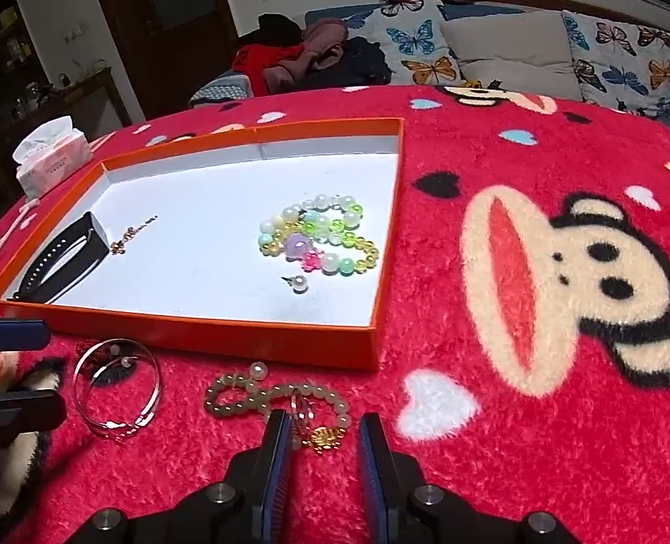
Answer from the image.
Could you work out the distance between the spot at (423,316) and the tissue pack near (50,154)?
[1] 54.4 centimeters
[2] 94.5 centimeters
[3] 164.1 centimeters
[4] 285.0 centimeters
[1]
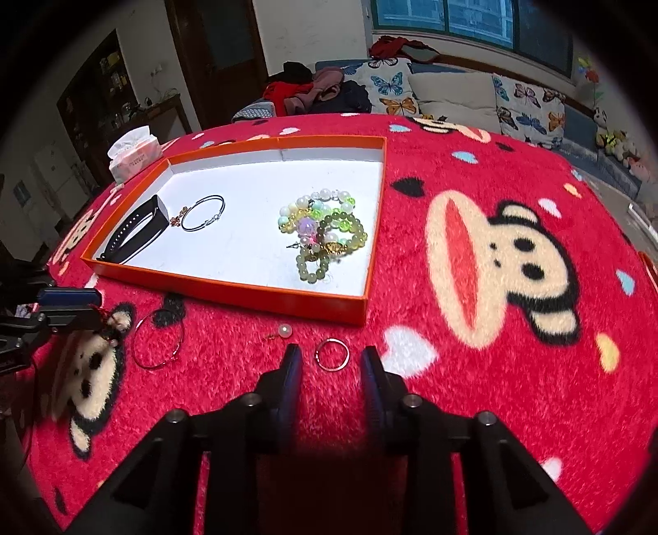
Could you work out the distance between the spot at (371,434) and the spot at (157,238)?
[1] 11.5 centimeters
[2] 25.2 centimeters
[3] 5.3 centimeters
[2]
